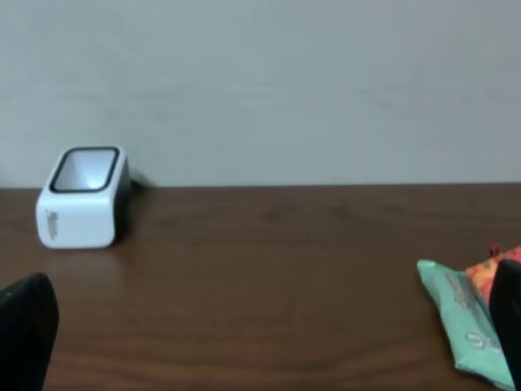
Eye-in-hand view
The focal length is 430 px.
need to line up on the pale green packet near x=476, y=349, how much each way
No need to be exact. Don't use digits.
Right by one hundred fifty-nine millimetres, down by two hundred millimetres.
